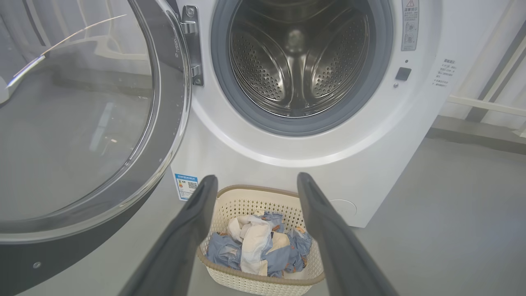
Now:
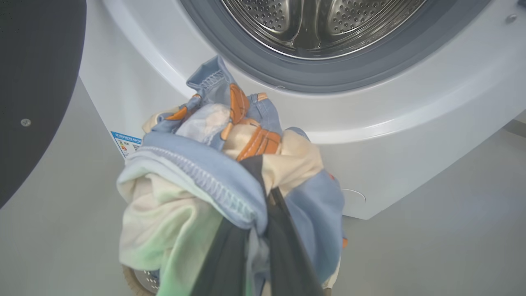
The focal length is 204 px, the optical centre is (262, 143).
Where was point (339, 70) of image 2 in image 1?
[312, 122]
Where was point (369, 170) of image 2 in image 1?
[349, 184]
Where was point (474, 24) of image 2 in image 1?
[375, 91]
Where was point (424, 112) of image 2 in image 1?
[367, 140]
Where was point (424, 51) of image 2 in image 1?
[354, 107]
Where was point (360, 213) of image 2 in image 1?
[355, 225]
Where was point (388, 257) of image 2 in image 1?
[385, 259]
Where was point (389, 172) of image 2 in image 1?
[362, 184]
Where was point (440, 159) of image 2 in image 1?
[391, 169]
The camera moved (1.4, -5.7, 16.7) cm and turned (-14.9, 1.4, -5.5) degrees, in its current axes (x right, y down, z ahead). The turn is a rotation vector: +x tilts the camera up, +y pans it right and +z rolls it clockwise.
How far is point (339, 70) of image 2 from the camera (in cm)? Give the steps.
In image 1: (312, 122)
Lens distortion: small
Corrected for the turn = (312, 122) rotated by (14.9, -1.4, 5.5) degrees = (314, 71)
Shift in x = 314 - 339 = -25 px
Pixels from centre = 314 - 262 = 52 px
Depth = (focal length * move right - pixels from centre * move ahead) / shift = (204 * 1.4 - 52 * 16.7) / (-25) = (285.6 - 868.4) / (-25) = -582.8 / (-25) = 23.3 cm
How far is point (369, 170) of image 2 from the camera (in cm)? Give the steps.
In image 1: (349, 184)
Lens distortion: small
Corrected for the turn = (349, 184) rotated by (14.9, -1.4, 5.5) degrees = (340, 138)
Shift in y = 138 - 170 = -32 px
Pixels from centre = 138 - 143 = -5 px
Depth = (focal length * move down - pixels from centre * move ahead) / shift = (204 * (-5.7) - (-5) * 16.7) / (-32) = (-1162.8 - (-83.5)) / (-32) = -1079.3 / (-32) = 33.7 cm
